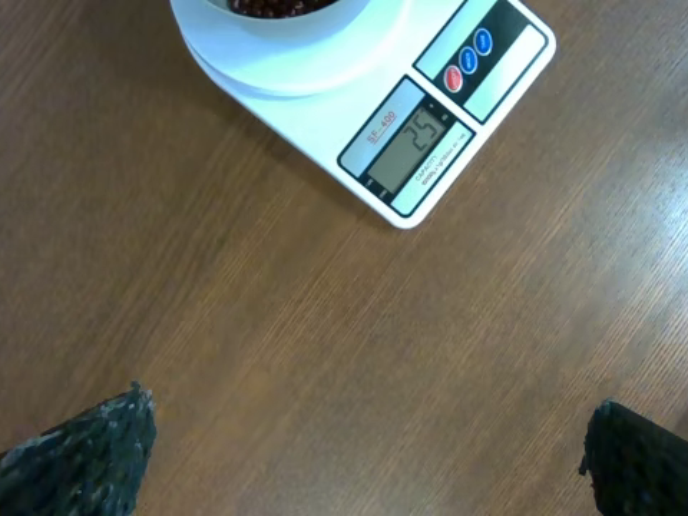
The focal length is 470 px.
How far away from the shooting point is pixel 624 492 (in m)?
0.082

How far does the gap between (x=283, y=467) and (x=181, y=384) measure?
0.084 metres

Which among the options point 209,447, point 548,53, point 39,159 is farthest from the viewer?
point 39,159

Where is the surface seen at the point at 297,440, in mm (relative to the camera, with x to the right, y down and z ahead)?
(-29, 115, 295)

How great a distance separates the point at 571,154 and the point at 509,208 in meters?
0.053

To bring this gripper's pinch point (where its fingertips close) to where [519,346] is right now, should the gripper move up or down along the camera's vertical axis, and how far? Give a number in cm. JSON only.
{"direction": "down", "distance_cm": 2.1}

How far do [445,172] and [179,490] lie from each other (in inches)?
10.23

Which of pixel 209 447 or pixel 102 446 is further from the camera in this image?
pixel 209 447

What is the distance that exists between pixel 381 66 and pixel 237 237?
5.46 inches

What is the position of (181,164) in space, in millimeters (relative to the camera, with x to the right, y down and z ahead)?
(-106, -61, 312)

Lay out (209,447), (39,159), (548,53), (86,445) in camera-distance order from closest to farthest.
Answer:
(86,445)
(548,53)
(209,447)
(39,159)

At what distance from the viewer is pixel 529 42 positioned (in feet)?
0.899

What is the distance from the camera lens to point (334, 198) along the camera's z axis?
300 mm

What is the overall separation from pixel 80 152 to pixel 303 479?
25.8 cm

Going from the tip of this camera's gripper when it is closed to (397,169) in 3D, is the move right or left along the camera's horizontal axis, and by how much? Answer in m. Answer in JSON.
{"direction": "right", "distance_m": 0.027}

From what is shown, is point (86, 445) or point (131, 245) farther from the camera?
point (131, 245)

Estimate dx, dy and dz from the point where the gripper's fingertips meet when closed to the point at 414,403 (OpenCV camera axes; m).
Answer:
(0.039, 0.057, 0.193)

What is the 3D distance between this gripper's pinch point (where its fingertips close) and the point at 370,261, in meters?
0.203

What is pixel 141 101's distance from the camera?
0.317 m

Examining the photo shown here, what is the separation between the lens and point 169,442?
11.94 inches

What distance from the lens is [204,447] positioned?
0.301 meters

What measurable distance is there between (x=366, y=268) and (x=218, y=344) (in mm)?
106

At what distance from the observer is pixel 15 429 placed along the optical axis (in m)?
0.315

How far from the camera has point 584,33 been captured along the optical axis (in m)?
0.287

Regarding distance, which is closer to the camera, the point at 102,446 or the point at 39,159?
the point at 102,446

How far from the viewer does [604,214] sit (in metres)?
0.281

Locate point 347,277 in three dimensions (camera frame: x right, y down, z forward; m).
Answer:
(0.003, 0.012, 0.296)
